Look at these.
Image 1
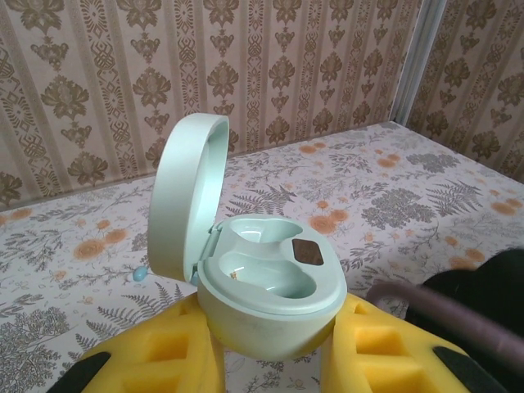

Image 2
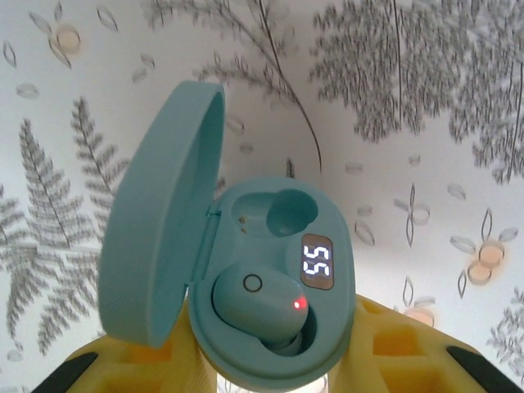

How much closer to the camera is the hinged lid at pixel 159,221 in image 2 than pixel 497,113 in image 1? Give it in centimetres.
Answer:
69.5 cm
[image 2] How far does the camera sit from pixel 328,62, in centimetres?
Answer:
About 10.5 cm
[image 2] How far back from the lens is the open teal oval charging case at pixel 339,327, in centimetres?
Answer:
About 6.9 cm
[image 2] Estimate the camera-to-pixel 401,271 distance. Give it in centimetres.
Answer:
About 11.6 cm
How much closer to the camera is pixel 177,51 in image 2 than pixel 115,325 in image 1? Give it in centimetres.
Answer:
27.2 cm
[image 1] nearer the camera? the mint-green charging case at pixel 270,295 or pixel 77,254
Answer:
The mint-green charging case at pixel 270,295
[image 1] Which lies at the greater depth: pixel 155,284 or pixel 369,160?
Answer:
Pixel 369,160
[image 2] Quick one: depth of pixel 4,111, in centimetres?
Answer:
About 10.5 cm
